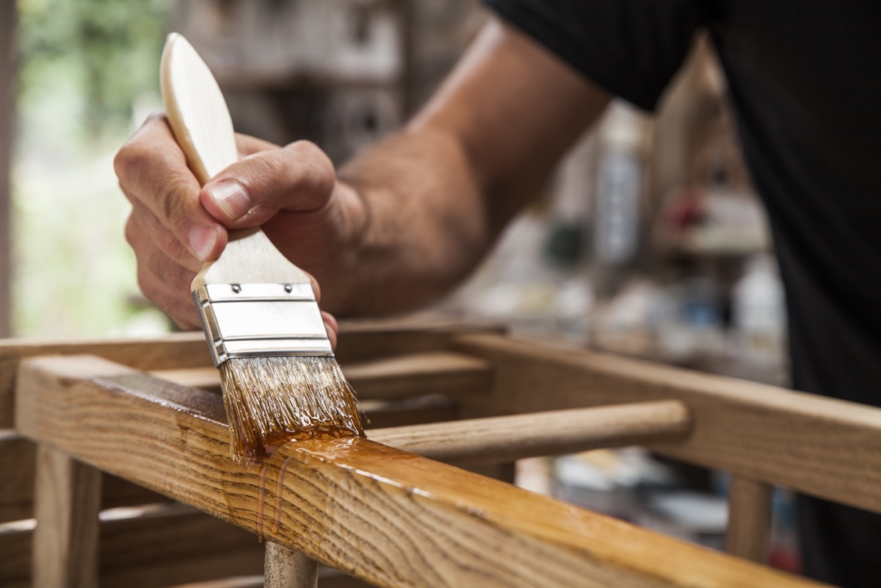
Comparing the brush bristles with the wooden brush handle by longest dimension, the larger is the wooden brush handle.
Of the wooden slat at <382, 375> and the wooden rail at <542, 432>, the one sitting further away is the wooden slat.
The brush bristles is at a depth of 53.8 centimeters.
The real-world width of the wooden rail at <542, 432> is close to 1.8 centimeters.
